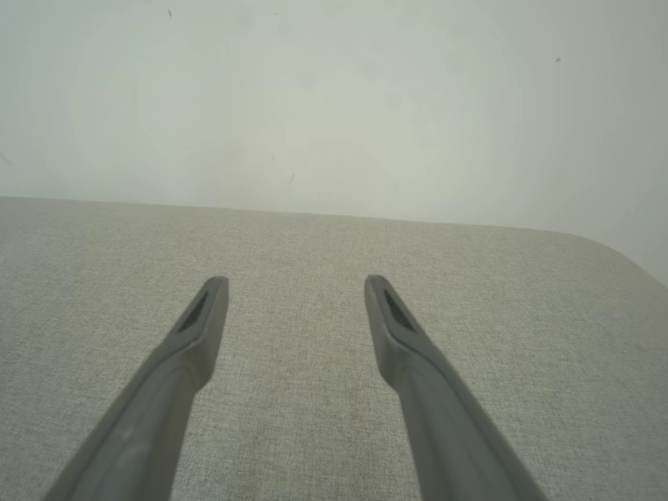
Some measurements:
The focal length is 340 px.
Checking pixel (244, 65) against pixel (17, 164), the farther from the camera turns out to be pixel (17, 164).
Taking depth into account, pixel (195, 112) and pixel (244, 65) are 10.6 centimetres apart.
The segment joining pixel (220, 234) and pixel (17, 164) has a length of 53.3 centimetres.
In camera coordinates, pixel (220, 234) has a depth of 36.1 centimetres.
Pixel (666, 193) lies at a distance from pixel (616, 62) of about 22.3 centimetres.
Along the camera's viewing axis, pixel (616, 62) is 47.8 centimetres out.
The range from the camera to pixel (195, 112) is 54.0 centimetres.
From where the picture was taken, pixel (92, 312) is about 24.0 centimetres away.
